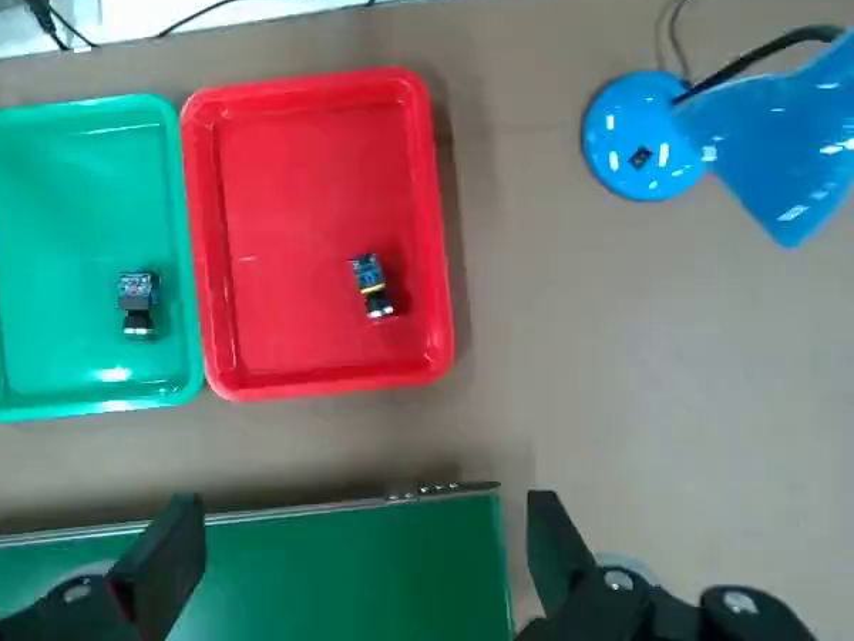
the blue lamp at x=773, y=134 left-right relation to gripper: Right
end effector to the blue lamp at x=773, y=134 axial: 0.154 m
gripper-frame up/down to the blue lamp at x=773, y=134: 0.127 m up
